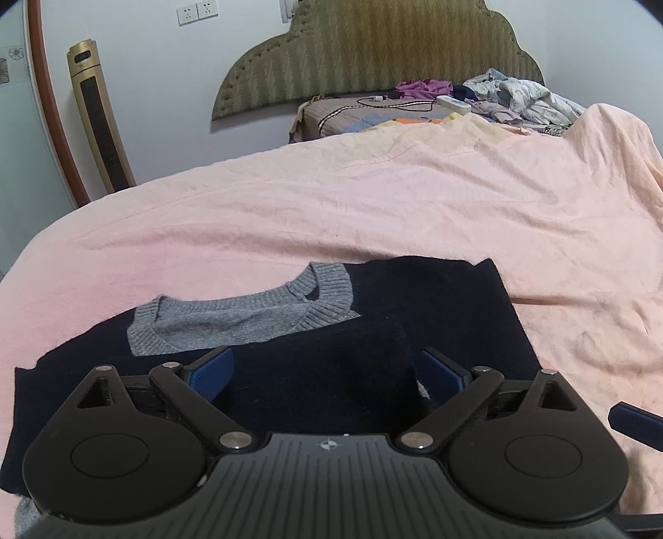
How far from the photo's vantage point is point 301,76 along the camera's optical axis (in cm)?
114.3

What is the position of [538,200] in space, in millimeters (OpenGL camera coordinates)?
(277, 101, -324)

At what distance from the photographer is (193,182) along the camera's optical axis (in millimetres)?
491

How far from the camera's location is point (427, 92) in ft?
3.733

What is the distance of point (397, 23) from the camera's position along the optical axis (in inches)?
41.64

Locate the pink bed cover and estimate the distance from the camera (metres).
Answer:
[373, 199], 0.365 metres

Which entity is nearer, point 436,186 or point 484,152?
point 436,186

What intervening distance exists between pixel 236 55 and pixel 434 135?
1.018 meters

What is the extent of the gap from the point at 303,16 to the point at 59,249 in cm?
126.6

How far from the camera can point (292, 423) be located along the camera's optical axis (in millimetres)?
162

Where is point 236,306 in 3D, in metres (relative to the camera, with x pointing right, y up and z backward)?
(-0.074, -0.023, -0.253)

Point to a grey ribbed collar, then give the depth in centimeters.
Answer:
[248,315], 23.5 centimeters

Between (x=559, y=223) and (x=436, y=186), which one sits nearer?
(x=559, y=223)

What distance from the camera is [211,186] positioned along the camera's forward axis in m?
0.462

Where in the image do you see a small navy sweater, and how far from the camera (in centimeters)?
[435, 307], 22.0 centimeters

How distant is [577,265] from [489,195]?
0.498 ft

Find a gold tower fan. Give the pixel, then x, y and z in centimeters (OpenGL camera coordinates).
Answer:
(99, 116), at (-85.1, 61.0, -81.7)

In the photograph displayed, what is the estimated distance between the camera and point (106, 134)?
87.1 cm

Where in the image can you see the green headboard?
(373, 54)

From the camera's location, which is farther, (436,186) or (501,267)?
(436,186)

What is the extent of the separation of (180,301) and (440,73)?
1.642 metres

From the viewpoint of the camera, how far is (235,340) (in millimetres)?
231
